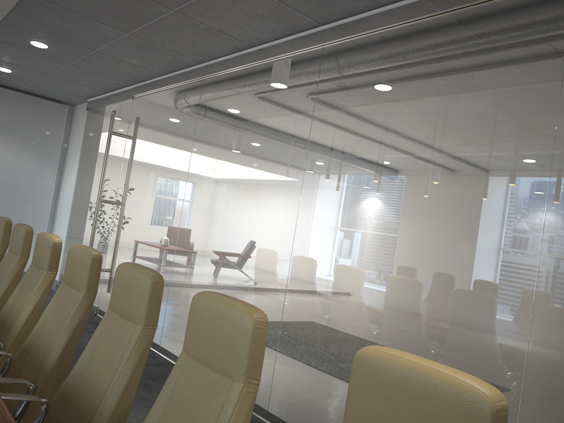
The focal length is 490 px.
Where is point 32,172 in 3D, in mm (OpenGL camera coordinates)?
(-4619, 728, -9033)

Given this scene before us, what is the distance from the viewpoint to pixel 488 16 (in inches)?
123

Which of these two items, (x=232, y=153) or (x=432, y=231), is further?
(x=232, y=153)

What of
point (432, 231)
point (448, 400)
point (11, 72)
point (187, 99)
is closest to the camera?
point (448, 400)

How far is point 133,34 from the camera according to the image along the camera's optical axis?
5154 millimetres

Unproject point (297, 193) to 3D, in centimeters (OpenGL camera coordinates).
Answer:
(13, 16, -424)

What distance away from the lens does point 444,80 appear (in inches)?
130

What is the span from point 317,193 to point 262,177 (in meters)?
0.78

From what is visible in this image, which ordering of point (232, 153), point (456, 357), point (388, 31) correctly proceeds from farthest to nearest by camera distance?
1. point (232, 153)
2. point (388, 31)
3. point (456, 357)

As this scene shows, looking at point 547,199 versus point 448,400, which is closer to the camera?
point 448,400

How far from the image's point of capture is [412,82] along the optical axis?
3487mm

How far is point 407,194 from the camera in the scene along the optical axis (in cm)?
338

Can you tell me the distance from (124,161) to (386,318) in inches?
201

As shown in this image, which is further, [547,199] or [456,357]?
[456,357]

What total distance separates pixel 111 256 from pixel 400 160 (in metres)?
4.99

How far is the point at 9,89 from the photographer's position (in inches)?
350

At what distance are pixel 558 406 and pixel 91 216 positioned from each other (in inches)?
279

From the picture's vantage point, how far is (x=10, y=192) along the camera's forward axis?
28.9ft

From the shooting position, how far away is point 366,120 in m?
3.77

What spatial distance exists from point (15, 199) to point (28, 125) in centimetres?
137

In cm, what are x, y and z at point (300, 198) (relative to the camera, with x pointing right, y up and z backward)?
(16, 11, -420)

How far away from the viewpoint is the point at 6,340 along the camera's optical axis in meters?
3.32

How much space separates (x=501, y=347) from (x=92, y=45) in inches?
209
